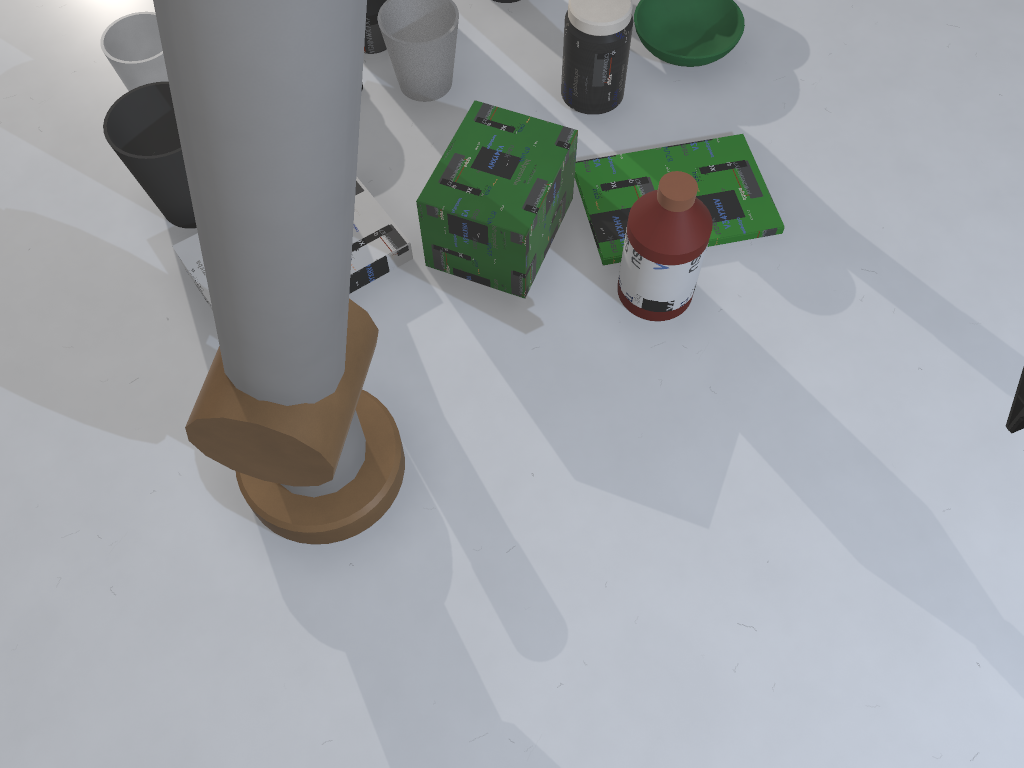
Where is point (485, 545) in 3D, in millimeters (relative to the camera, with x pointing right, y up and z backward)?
(-21, -126, -723)

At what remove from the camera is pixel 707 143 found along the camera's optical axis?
0.911 meters

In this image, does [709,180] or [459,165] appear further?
[709,180]

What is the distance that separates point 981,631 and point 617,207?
0.468 m

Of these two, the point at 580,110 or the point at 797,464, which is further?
the point at 580,110

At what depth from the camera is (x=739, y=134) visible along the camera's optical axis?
3.005 ft

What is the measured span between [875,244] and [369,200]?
0.472 metres

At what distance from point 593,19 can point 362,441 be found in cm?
44.1

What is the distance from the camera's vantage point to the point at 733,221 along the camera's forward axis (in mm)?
864

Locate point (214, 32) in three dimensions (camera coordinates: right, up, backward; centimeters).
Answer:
(-10.0, 11.8, -31.1)

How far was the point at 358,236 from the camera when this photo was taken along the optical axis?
2.756 ft

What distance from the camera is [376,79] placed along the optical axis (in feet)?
3.180

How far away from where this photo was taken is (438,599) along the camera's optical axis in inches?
27.67

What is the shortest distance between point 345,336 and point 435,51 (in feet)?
1.444

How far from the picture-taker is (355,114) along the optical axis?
385 millimetres

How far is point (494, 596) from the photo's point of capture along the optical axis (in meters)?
0.704
